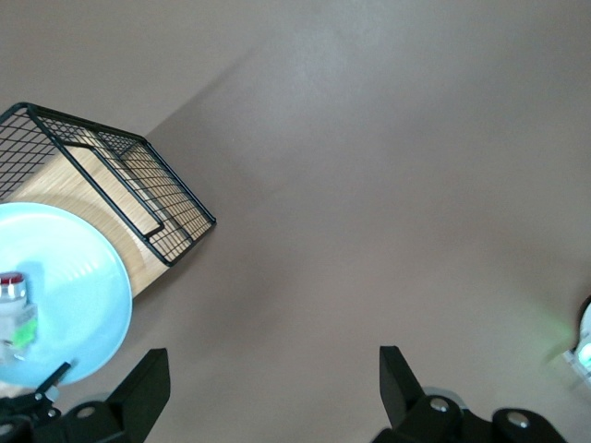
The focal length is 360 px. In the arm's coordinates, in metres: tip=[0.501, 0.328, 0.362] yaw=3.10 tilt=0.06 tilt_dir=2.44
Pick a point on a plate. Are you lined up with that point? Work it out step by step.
Plate: at (79, 277)
Spot straight below the gripper: (277, 226)
Gap right in the image: about -0.195 m
Gap up in the image: about -0.021 m
Image right, in the arm's axes = (cos(yaw), sin(yaw)) = (cos(3.10), sin(3.10)) = (-0.999, 0.042)
Image up, in the arm's axes = (-sin(yaw), cos(yaw)) = (-0.042, -0.999)
Move = gap right * image right + gap up * image up = -0.195 * (-0.999, 0.042) + (-0.021) * (-0.042, -0.999) = (0.196, 0.013) m
Target = tip + move = (0.501, 0.328) + (0.196, 0.013) = (0.697, 0.341) m
Length of the move = sqrt(0.196^2 + 0.013^2) = 0.196 m
Lined up (within 0.02 m)? 0.196 >= 0.02, so no
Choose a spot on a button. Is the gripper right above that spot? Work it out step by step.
Button: at (13, 305)
Spot straight below the gripper: (277, 226)
Gap right in the image: about -0.255 m
Gap up in the image: about -0.044 m
Image right, in the arm's axes = (cos(yaw), sin(yaw)) = (cos(3.10), sin(3.10)) = (-0.999, 0.042)
Image up, in the arm's axes = (-sin(yaw), cos(yaw)) = (-0.042, -0.999)
Move = gap right * image right + gap up * image up = -0.255 * (-0.999, 0.042) + (-0.044) * (-0.042, -0.999) = (0.257, 0.033) m
Target = tip + move = (0.501, 0.328) + (0.257, 0.033) = (0.758, 0.361) m
Length of the move = sqrt(0.257^2 + 0.033^2) = 0.259 m
Lined up (within 0.02 m)? 0.259 >= 0.02, so no
